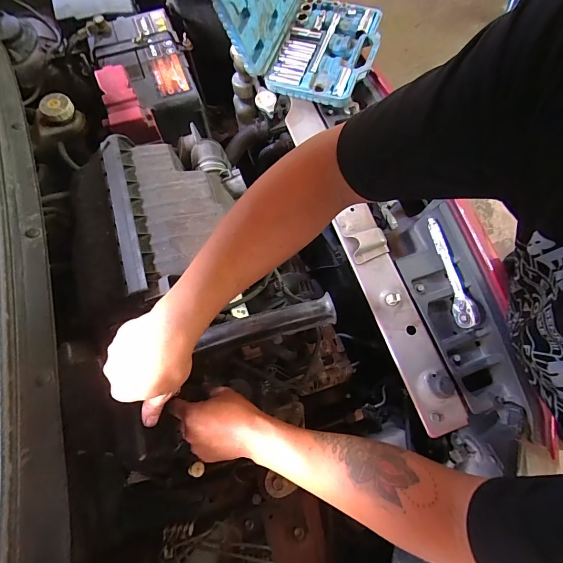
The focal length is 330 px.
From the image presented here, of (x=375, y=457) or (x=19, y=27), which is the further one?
(x=19, y=27)

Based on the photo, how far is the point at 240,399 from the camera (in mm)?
427

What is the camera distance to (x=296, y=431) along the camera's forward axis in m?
0.388

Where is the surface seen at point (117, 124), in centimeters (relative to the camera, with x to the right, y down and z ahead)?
(-26.9, -25.8, 54.8)

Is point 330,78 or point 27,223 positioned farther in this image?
point 330,78

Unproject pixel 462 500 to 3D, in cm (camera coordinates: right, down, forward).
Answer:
(15.9, 19.3, 29.4)

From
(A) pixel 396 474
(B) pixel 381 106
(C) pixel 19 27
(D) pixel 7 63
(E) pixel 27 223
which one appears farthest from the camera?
(C) pixel 19 27

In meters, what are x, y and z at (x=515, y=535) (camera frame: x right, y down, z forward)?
(0.169, 0.183, 0.241)

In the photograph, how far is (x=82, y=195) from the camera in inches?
19.39

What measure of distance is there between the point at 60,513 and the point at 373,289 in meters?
0.500

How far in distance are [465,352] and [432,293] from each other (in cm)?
10.8

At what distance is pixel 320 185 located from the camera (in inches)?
12.57

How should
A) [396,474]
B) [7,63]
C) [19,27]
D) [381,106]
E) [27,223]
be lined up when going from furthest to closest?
1. [19,27]
2. [7,63]
3. [27,223]
4. [396,474]
5. [381,106]

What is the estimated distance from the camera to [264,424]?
15.55 inches

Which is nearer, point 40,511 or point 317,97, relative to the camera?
point 40,511

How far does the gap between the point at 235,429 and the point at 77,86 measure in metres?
0.766

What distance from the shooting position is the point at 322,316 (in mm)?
499

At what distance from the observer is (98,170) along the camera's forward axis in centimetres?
50.0

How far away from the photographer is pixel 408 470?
32.8cm

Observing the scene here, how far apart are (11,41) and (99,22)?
7.76 inches

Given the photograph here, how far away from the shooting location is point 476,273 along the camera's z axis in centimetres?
56.6

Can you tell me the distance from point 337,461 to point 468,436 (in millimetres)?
303

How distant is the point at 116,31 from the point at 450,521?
35.86 inches
